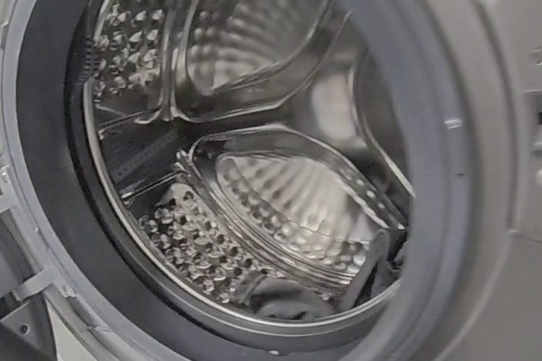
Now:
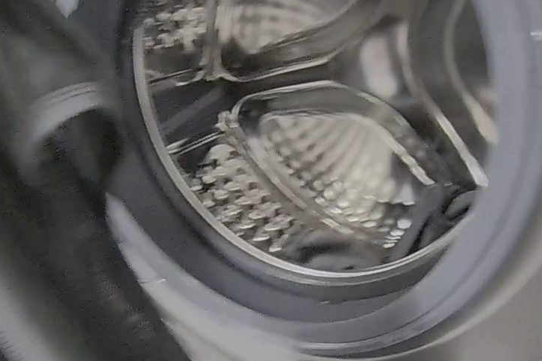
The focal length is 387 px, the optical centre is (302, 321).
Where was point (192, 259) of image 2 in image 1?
[141, 307]
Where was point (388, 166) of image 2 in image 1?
[343, 204]
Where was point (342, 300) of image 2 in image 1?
[290, 351]
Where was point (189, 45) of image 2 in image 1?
[144, 86]
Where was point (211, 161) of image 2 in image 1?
[169, 201]
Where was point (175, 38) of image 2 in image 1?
[130, 80]
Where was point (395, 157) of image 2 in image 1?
[348, 197]
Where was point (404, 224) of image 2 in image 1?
[359, 261]
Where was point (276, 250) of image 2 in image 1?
[228, 298]
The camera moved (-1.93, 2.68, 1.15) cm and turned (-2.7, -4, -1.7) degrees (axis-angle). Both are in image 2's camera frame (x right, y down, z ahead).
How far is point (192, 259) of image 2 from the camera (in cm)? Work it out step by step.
In image 1: (141, 307)
Lens distortion: too large to triangulate
Depth ≈ 33.1 cm
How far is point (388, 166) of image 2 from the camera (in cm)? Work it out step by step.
In image 1: (343, 204)
Lens distortion: too large to triangulate
Depth ≈ 46.7 cm
